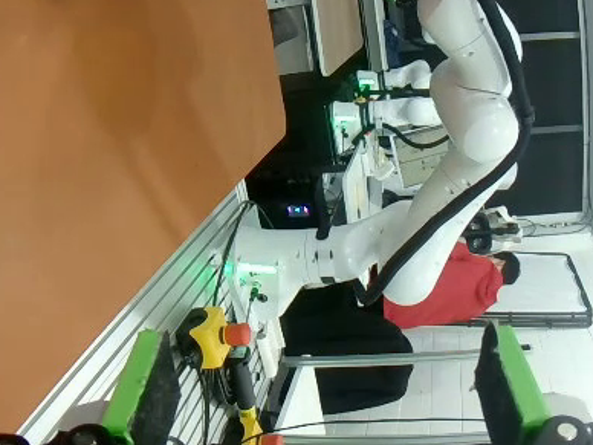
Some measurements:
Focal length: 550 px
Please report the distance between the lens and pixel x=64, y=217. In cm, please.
It's 48.2 centimeters away.
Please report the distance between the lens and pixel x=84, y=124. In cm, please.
It's 51.6 centimeters away.
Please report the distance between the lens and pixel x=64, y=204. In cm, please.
It's 48.2 centimeters away.
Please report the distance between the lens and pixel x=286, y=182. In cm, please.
It's 260.0 centimeters away.
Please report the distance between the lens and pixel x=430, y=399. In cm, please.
It's 275.4 centimeters away.
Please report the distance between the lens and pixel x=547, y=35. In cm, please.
It's 341.4 centimeters away.
